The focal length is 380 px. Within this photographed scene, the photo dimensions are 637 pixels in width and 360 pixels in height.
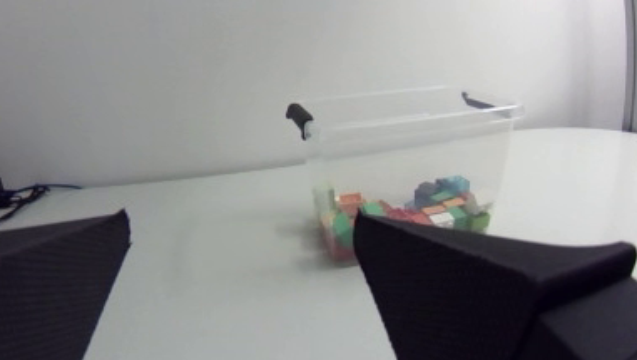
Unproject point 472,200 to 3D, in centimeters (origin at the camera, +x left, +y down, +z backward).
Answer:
(-20.0, 3.1, -46.4)

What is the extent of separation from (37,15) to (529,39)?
4.036 feet

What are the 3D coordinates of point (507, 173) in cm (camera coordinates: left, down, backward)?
(-37.4, -0.1, -68.2)

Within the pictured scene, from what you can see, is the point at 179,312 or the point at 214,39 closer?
the point at 179,312

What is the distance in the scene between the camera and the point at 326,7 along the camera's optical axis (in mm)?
734

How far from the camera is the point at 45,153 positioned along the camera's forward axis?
26.68 inches

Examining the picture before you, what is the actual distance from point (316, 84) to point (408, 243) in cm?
73.5

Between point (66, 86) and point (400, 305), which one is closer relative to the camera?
point (400, 305)

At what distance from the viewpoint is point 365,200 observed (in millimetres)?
422

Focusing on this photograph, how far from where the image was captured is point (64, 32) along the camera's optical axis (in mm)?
605

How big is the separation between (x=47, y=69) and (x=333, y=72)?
620mm

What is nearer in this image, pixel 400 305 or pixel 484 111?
pixel 400 305

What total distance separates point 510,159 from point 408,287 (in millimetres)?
772

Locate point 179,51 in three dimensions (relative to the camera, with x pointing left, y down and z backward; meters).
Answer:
(0.274, -0.256, -0.688)

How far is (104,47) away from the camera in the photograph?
2.104 ft

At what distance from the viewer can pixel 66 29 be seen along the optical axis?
603 mm

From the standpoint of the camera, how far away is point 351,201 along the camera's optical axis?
1.374 ft

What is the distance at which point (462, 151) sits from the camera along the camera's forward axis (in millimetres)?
424

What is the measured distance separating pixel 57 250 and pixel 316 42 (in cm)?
75.7

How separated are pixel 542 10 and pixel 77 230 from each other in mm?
1180

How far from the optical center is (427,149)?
16.16 inches

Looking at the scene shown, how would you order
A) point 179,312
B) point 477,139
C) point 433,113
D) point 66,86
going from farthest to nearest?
point 66,86, point 433,113, point 477,139, point 179,312

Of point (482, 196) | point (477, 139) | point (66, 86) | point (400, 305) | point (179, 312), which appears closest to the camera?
point (400, 305)
